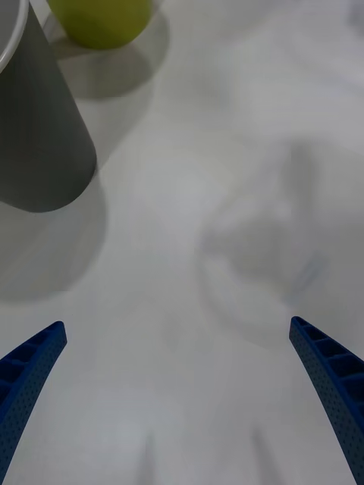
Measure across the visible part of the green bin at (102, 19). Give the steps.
Actual size ≈ 13.6 cm
Edges: (61, 25), (147, 25)
Size in pixels = 147 - 61 = 86 px
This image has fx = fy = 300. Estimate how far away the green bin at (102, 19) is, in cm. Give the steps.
Depth = focal length · actual size / size in pixels = 300 · 13.6 / 86 = 47.4 cm
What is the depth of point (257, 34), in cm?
46.9
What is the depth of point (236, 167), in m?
0.422
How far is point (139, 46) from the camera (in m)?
0.480
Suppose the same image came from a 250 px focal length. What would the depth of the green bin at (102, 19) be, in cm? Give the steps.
Depth = focal length · actual size / size in pixels = 250 · 13.6 / 86 = 39.5 cm
